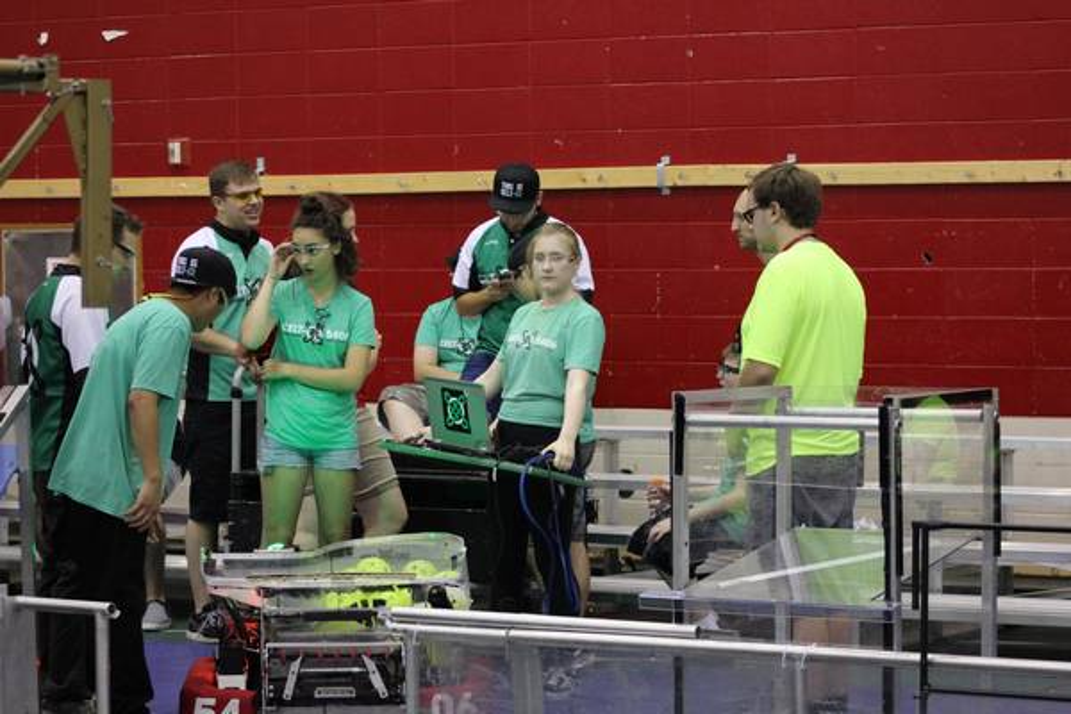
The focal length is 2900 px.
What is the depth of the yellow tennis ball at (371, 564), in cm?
1007.0
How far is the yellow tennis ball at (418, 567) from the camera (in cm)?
1000.7
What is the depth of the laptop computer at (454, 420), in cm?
1097.6
